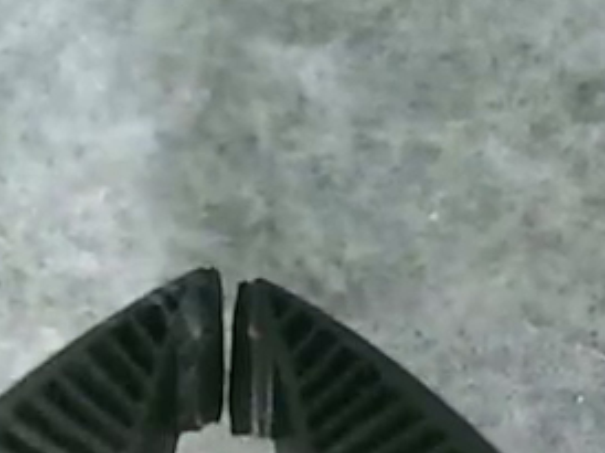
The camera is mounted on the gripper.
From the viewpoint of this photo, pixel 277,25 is 11.2 cm away.
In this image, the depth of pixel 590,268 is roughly 12.3 cm.
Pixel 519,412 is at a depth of 13.2 cm.
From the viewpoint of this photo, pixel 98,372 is 10.5 cm away.
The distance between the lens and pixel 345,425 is 10.2 cm.
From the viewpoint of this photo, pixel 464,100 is 11.5 cm away.
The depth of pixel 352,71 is 11.4 cm.
